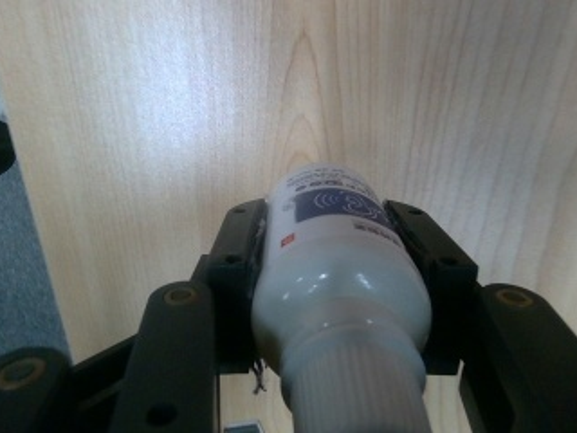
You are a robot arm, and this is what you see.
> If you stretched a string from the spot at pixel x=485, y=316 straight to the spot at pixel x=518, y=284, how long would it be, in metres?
about 0.141 m
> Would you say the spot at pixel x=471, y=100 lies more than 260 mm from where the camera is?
no
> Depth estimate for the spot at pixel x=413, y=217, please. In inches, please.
about 3.8 in
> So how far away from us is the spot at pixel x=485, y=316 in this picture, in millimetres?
about 68 mm
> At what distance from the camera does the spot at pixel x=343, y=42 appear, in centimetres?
about 14.8 cm
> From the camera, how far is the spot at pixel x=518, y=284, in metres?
about 0.186 m
